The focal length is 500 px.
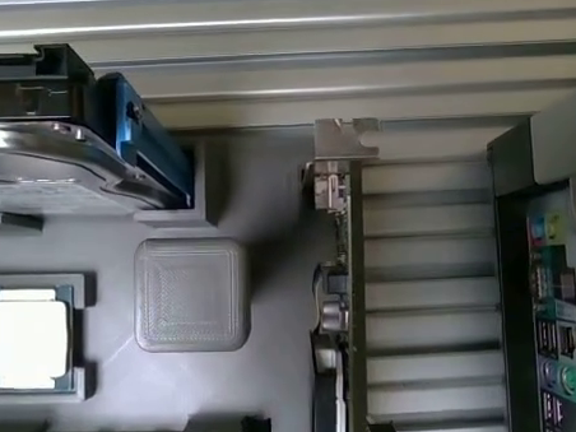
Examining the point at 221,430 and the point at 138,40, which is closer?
the point at 221,430

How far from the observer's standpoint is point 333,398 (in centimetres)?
18.4

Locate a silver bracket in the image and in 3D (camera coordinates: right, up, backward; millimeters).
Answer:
[345, 144], at (17, 21, -149)

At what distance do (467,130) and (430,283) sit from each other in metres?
0.087

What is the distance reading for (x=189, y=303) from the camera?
124 mm

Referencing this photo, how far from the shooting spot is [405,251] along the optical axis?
0.275 meters

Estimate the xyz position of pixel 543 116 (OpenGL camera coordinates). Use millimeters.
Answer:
(107, 41, -213)

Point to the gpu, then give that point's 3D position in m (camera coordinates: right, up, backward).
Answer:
[338, 324], at (0.019, -0.041, -0.190)

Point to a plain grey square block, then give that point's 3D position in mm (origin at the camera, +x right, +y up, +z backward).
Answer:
(190,295), at (-24, -20, -124)

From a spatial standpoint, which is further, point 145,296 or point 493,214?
point 493,214

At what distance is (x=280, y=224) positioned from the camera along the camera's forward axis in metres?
0.268

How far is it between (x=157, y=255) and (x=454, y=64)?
0.224m

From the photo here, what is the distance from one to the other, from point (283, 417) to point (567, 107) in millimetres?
194

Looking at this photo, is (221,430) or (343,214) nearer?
(343,214)

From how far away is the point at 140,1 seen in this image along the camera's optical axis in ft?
0.935

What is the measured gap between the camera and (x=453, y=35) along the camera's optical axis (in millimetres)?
287

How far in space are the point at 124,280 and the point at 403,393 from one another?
0.161 m

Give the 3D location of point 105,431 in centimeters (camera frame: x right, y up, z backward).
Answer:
(-9.6, -11.3, -25.4)

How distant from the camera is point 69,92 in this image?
0.120 metres

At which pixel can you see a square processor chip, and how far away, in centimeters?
[24, 337], 24.3 centimeters

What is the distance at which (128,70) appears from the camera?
281mm
